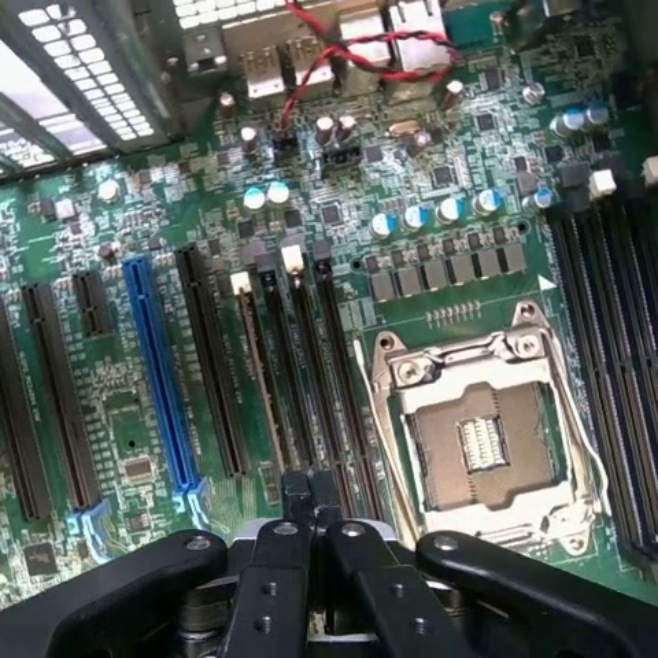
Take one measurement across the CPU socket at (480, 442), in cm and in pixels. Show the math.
Real size ≈ 7.0 cm
Opposite edges: (408, 461), (580, 418)
Apparent size = √((580 − 408)² + (461 − 418)²) = 177 px
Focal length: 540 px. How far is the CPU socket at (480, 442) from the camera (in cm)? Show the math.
Distance from the camera = focal length × real size / apparent size = 540 × 7.0 / 177 = 21.4 cm
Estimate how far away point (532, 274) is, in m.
0.209
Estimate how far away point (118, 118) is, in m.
0.178
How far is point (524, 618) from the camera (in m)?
0.089
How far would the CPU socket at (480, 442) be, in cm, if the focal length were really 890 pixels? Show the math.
Distance from the camera = focal length × real size / apparent size = 890 × 7.0 / 177 = 35.2 cm
